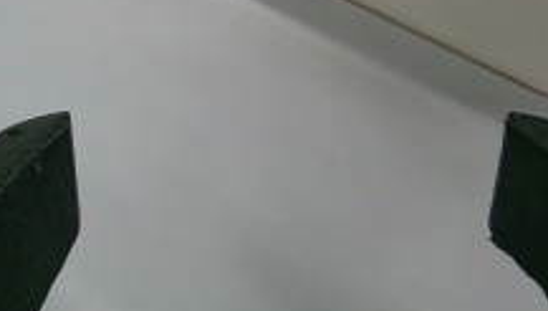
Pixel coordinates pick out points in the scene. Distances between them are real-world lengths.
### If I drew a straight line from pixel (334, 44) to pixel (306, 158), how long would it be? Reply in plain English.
The estimated distance from pixel (306, 158) to pixel (334, 44) is 5.0 cm.

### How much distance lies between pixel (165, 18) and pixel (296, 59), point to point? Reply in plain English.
The distance separating pixel (165, 18) and pixel (296, 59) is roughly 5.1 cm.

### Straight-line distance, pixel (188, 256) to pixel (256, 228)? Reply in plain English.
Between pixel (188, 256) and pixel (256, 228), the distance is 2.1 cm.

